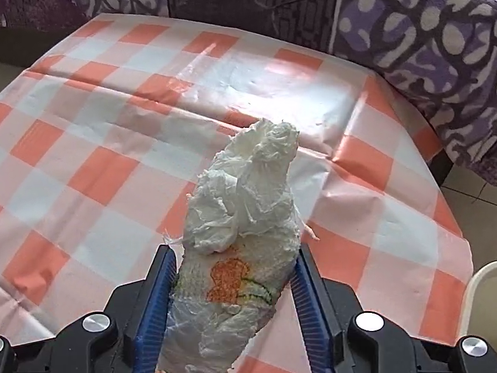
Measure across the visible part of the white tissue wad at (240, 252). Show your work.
Real span: about 3.4 cm
Endpoints: (182, 241), (294, 262)
Span in pixels = sqrt((294 - 182)^2 + (262 - 241)^2) = 114 px
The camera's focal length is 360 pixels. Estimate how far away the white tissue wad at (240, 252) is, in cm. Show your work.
Depth = focal length * real span / span in pixels = 360 * 3.4 / 114 = 10.7 cm
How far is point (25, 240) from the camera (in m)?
0.29
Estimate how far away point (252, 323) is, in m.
0.10
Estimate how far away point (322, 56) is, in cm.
42.4
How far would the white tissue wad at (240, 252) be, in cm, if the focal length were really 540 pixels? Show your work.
Depth = focal length * real span / span in pixels = 540 * 3.4 / 114 = 16.1 cm
